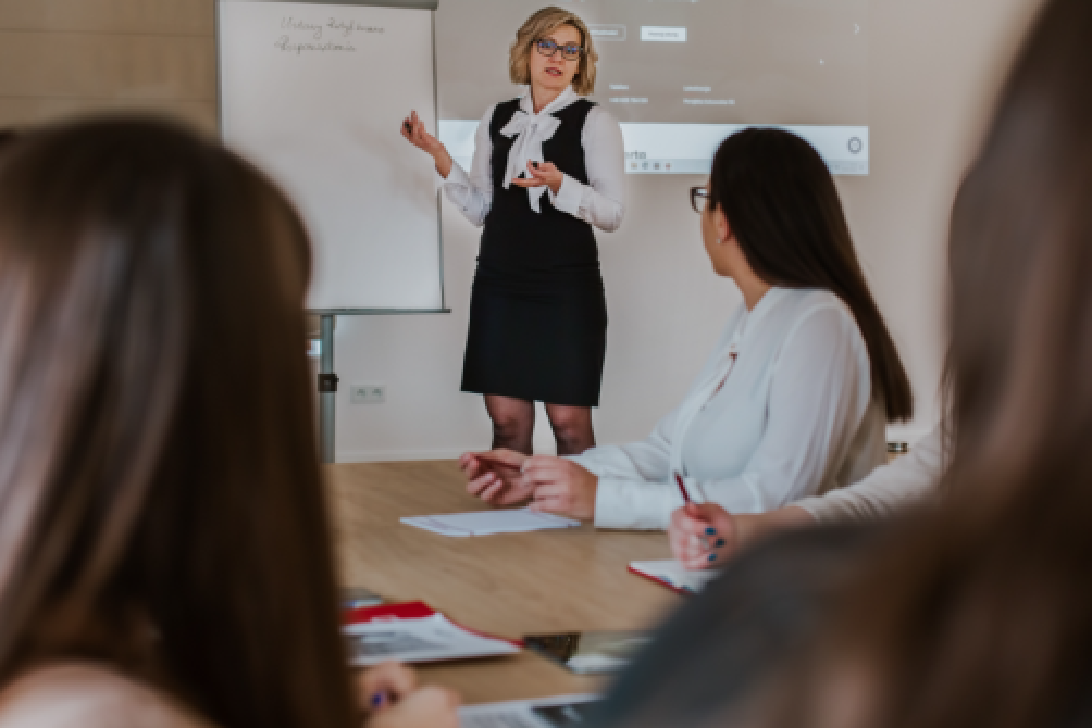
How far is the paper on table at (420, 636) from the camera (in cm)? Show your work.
Edge pixels: (348, 661), (519, 648)
True size ≈ 20.5 cm
Size in the image = √((519 - 348)² + (661 - 648)²) = 171 px
Focal length ≈ 1360 px
Distance from the camera = focal length · true size / size in the image = 1360 · 20.5 / 171 = 163.0 cm
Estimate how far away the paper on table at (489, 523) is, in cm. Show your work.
Edge pixels: (400, 520), (579, 524)
True size ≈ 30.3 cm
Size in the image = √((579 - 400)² + (524 - 520)²) = 179 px
Distance from the camera = focal length · true size / size in the image = 1360 · 30.3 / 179 = 230.2 cm
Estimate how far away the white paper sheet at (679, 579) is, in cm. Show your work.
Edge pixels: (628, 564), (709, 582)
True size ≈ 12.0 cm
Size in the image = √((709 - 628)² + (582 - 564)²) = 83 px
Distance from the camera = focal length · true size / size in the image = 1360 · 12.0 / 83 = 196.6 cm
